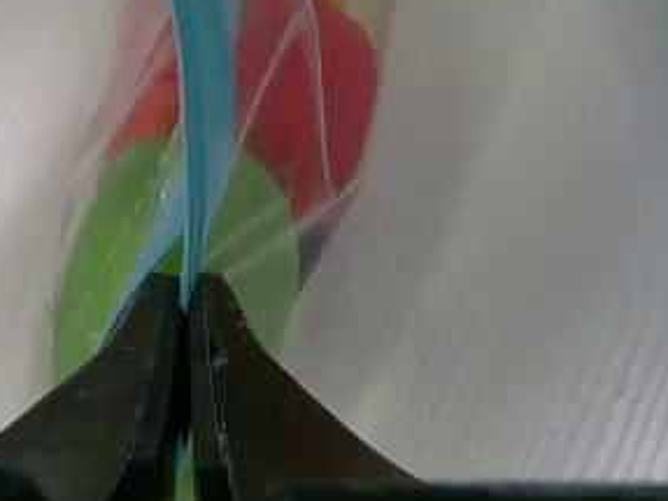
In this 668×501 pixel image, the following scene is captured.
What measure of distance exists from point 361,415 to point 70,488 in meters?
0.247

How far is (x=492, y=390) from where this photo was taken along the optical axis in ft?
1.006

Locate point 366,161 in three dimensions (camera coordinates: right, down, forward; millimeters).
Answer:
(10, -30, 314)

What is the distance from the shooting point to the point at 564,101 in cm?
30.9

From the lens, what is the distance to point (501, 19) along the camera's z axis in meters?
0.312

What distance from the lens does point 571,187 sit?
307 mm

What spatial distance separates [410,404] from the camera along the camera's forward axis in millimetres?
309

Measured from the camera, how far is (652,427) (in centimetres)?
30.1

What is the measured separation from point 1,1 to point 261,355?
0.277 meters

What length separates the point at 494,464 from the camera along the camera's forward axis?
305mm

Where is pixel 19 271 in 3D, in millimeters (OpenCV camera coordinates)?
(-116, 8, 327)

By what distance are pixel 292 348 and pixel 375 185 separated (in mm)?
62

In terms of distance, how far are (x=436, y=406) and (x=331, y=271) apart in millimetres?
55

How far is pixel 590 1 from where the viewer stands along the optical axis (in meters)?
0.309

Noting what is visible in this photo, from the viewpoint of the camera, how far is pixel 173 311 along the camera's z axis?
4.83 inches

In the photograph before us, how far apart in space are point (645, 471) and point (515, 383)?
4.6cm

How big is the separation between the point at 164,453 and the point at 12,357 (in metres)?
0.267

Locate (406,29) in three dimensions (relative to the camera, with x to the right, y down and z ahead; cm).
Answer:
(2.4, -7.6, 31.5)
